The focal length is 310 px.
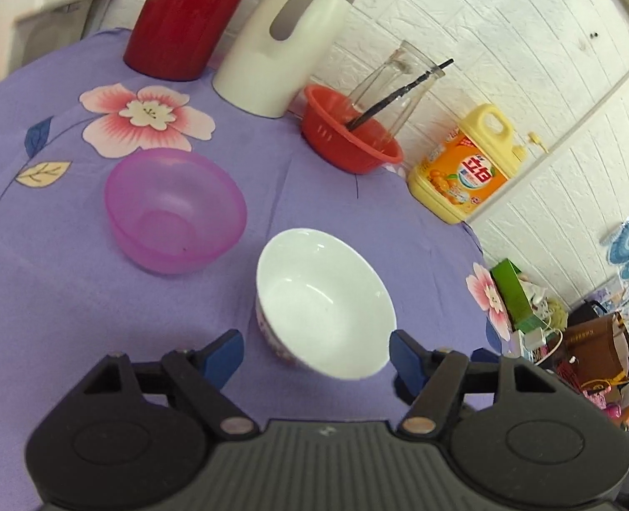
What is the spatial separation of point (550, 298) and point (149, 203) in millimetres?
1057

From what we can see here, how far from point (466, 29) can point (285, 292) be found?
0.537m

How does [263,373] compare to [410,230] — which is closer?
[263,373]

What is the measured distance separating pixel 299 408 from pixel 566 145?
763 millimetres

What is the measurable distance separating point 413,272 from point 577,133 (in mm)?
576

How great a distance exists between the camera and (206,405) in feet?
0.217

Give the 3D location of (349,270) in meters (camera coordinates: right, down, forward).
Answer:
(0.028, 0.011, 0.245)

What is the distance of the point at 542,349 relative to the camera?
0.587 metres

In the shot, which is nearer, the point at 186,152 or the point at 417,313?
the point at 186,152

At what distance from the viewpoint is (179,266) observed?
0.572 ft

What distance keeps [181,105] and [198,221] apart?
184mm

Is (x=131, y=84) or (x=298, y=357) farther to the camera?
(x=131, y=84)

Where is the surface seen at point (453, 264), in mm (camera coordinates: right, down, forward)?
(230, 15, 479)

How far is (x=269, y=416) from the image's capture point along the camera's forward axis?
17.9cm

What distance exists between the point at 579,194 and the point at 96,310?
987 millimetres

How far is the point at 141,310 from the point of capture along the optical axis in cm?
17.2

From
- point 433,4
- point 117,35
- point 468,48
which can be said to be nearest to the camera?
point 117,35

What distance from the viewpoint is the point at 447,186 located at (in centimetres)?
51.8

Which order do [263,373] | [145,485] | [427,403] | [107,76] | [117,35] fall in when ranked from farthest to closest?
1. [117,35]
2. [107,76]
3. [263,373]
4. [427,403]
5. [145,485]

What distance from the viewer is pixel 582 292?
0.928 m

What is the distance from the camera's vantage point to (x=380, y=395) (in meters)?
0.240

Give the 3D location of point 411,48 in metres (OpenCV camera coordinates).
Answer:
(0.121, -0.269, 0.323)

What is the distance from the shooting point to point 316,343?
22.3 centimetres
